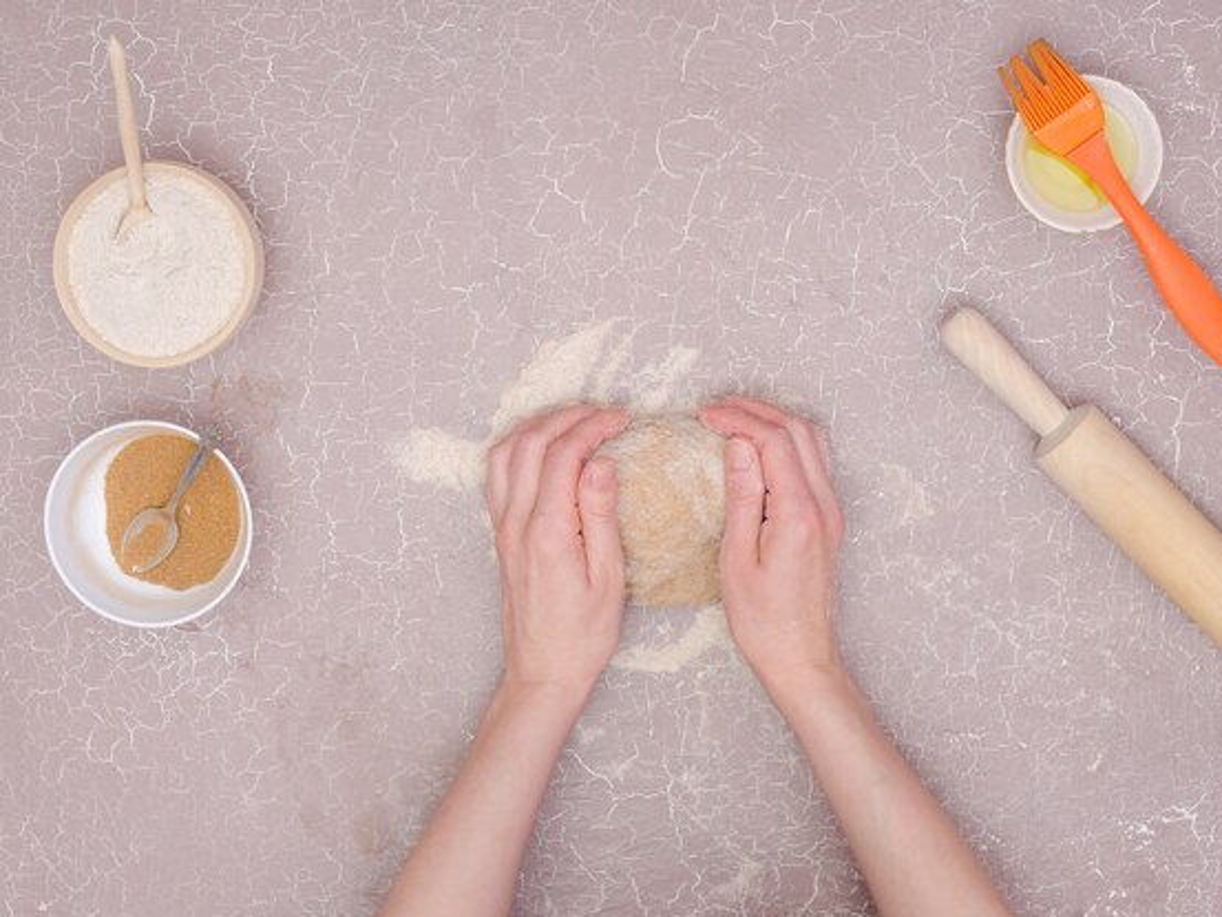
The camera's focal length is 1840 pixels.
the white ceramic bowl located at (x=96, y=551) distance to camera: 0.98 metres.
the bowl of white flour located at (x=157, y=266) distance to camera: 0.95 metres.
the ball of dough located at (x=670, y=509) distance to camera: 0.99 metres.
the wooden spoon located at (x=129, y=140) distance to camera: 0.93 metres.
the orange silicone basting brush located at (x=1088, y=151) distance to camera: 0.95 metres.
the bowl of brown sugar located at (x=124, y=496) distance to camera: 0.96 metres.
